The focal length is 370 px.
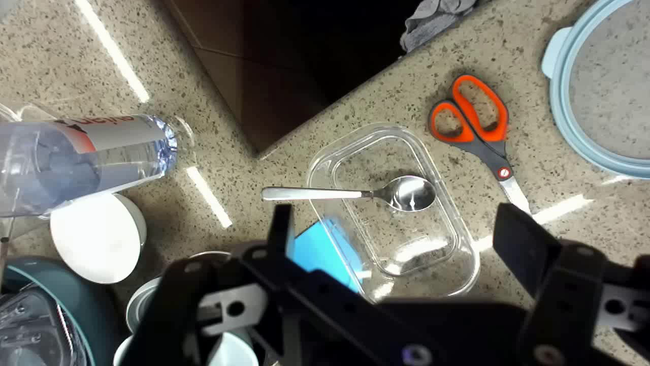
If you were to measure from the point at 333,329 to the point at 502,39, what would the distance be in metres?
0.366

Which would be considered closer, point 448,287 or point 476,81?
point 476,81

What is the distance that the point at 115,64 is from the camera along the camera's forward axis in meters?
0.464

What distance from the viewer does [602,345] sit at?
16.25 inches

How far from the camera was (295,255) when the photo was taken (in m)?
0.464

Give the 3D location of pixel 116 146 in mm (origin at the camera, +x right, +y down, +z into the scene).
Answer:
(-211, -37, 372)

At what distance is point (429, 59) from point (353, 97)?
0.287 feet

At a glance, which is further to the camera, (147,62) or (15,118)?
(15,118)

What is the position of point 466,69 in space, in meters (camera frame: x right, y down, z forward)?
(0.139, -0.114, 0.372)

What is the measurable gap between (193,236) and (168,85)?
0.196 meters

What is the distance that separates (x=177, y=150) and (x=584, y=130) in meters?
0.450

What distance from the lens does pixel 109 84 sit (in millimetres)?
472

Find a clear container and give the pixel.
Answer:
(385, 203)

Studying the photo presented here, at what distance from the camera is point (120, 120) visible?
0.402 metres

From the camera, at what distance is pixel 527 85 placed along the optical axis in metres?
0.363

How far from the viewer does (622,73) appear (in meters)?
0.339

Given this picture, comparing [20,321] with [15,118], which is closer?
[20,321]

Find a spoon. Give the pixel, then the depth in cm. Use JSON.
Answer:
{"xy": [350, 194], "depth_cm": 39.3}

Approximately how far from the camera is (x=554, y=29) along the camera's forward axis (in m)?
0.344
